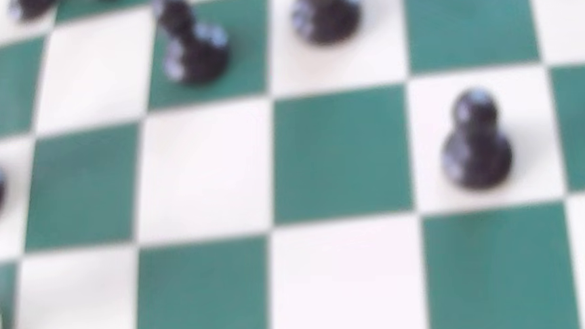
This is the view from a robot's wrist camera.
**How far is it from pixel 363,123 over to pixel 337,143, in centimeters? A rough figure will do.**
1 centimeter

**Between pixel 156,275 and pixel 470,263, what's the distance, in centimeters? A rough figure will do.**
8 centimeters

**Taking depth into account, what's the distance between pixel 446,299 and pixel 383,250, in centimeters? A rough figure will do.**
2 centimeters

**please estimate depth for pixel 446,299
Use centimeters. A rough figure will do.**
20 centimeters

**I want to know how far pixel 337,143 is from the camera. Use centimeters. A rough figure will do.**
22 centimeters

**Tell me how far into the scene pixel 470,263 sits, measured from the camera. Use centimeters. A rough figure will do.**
20 centimeters

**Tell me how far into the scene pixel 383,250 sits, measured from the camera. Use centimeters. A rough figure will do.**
21 centimeters

